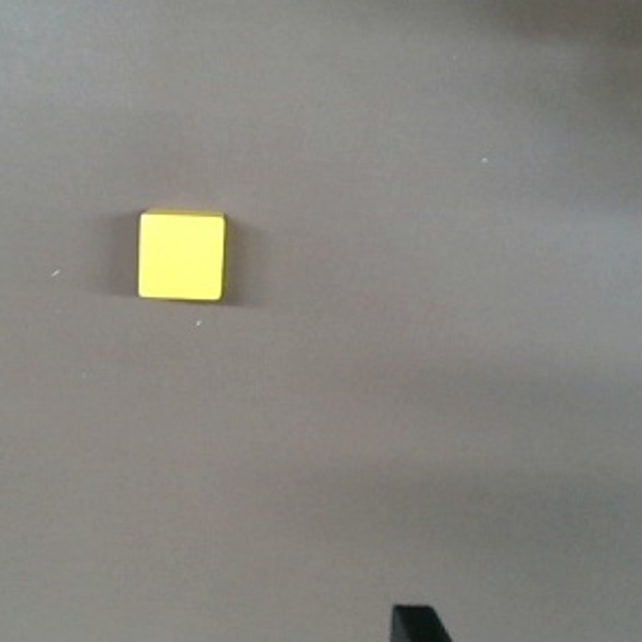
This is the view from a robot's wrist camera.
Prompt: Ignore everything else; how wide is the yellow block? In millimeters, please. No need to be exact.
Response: 49

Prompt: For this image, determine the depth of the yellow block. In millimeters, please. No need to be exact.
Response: 502

